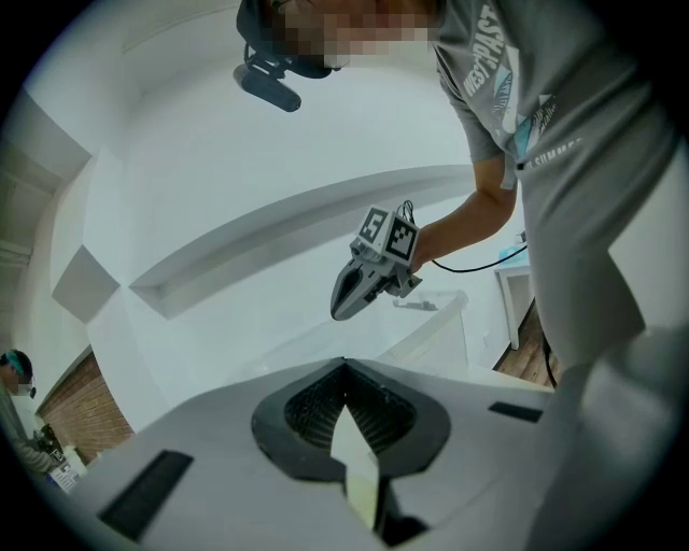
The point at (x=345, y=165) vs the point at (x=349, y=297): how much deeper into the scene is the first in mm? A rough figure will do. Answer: 171
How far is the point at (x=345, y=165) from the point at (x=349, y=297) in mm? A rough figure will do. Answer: 413
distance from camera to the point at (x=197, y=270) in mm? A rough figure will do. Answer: 433
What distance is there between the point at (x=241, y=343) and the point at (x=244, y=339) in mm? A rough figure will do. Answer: 21
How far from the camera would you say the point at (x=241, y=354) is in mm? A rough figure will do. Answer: 477
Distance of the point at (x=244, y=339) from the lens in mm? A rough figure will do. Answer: 480
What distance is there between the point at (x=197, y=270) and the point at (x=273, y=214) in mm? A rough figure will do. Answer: 329
